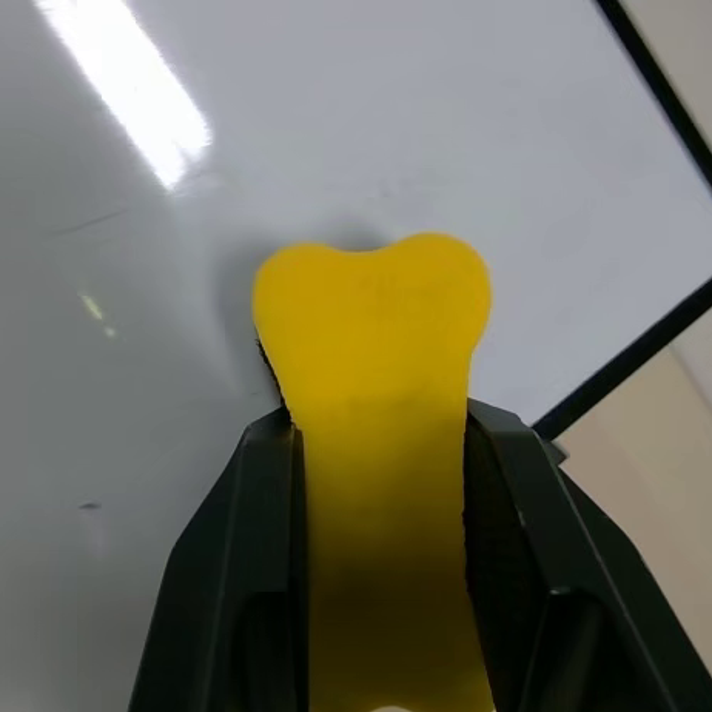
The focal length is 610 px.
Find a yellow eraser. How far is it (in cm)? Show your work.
Pixel: (370, 335)
Endpoints: (371, 252), (374, 708)
Span in the image = sqrt((374 - 371)^2 + (708 - 252)^2) = 456 px
Physical span ≈ 6.3 cm
Distance = focal length * physical span / span in the image = 610 * 6.3 / 456 = 8.4 cm
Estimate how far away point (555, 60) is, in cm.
11.2
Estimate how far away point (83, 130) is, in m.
0.096
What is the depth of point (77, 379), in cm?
9.6
